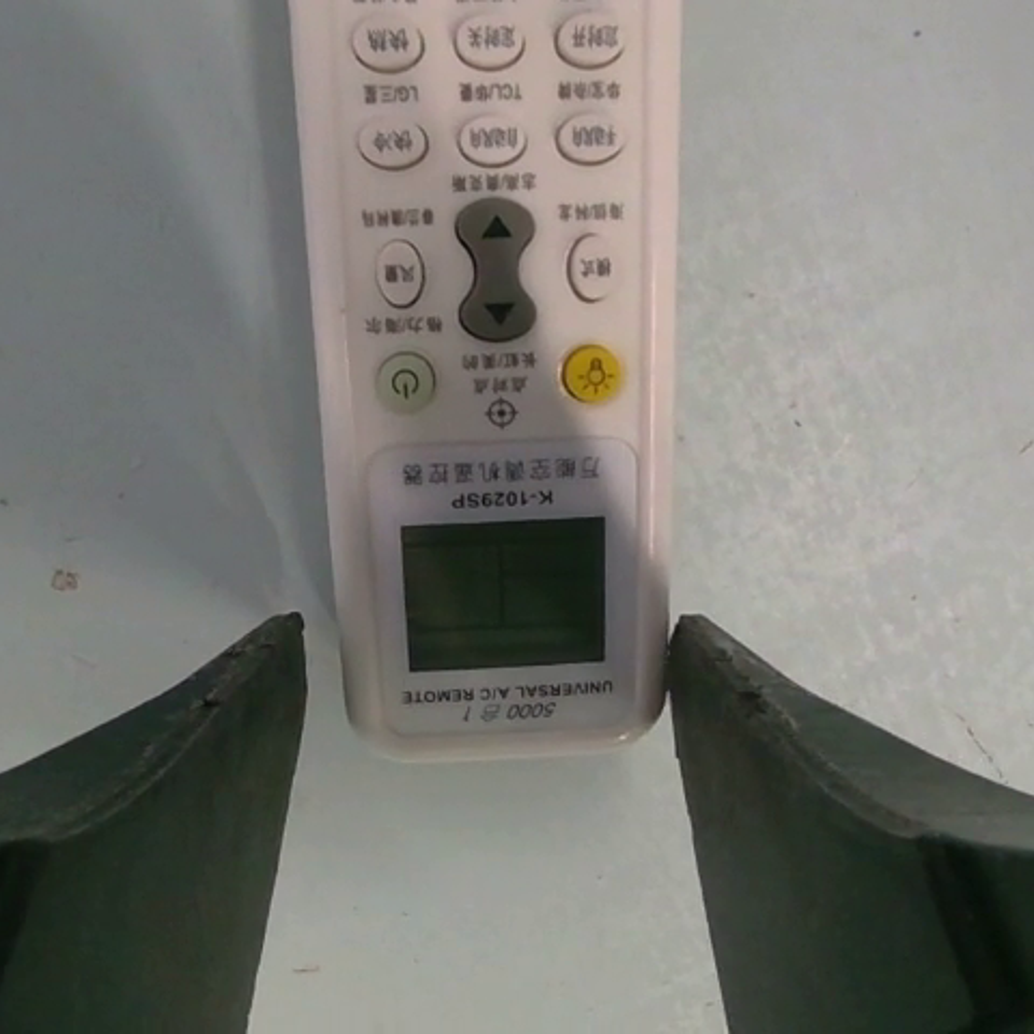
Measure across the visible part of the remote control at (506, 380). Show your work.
Actual size ≈ 4.8 cm
Edge pixels: (319, 380), (673, 380)
Size in pixels = 673 − 319 = 354 px
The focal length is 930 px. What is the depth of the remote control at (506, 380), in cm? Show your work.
Depth = focal length × actual size ÷ size in pixels = 930 × 4.8 ÷ 354 = 12.6 cm
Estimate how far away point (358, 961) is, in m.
0.177
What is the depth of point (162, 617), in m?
0.155
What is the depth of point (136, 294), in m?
0.141
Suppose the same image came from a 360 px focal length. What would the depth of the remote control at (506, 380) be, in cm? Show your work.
Depth = focal length × actual size ÷ size in pixels = 360 × 4.8 ÷ 354 = 4.9 cm
